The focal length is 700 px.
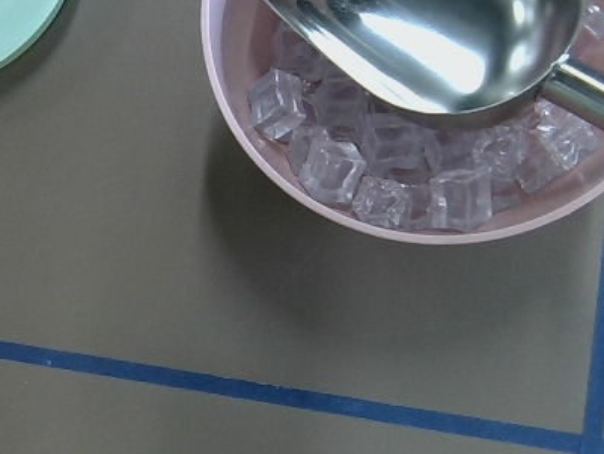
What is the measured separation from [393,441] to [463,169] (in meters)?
0.144

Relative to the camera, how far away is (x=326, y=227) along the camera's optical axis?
382mm

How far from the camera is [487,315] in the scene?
0.372 metres

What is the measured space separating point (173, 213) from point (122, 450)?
133 millimetres

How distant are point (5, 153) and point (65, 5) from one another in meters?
0.094

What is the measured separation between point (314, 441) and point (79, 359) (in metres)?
0.136

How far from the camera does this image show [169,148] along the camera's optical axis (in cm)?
39.2

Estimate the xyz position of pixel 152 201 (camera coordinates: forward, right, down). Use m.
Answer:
(0.387, -0.084, -0.014)

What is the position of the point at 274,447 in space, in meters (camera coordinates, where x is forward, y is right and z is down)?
(0.363, -0.014, 0.117)

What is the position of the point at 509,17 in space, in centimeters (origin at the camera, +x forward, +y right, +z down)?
(30.7, 8.7, -8.8)

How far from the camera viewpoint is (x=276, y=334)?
14.69 inches

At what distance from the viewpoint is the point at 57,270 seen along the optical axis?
1.253 feet

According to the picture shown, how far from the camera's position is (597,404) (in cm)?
36.3

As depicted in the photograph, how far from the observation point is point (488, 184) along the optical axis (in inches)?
12.88

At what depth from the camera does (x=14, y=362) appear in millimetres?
374

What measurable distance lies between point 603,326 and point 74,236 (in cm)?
28.7

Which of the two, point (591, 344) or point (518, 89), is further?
point (591, 344)

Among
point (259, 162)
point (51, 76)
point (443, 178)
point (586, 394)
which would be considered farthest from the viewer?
point (51, 76)

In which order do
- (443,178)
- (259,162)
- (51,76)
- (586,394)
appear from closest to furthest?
(259,162) < (443,178) < (586,394) < (51,76)

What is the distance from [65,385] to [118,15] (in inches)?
8.42

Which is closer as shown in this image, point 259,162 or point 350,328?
point 259,162

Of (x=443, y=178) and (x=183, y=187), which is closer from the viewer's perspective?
(x=443, y=178)

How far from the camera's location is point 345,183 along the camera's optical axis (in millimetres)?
334
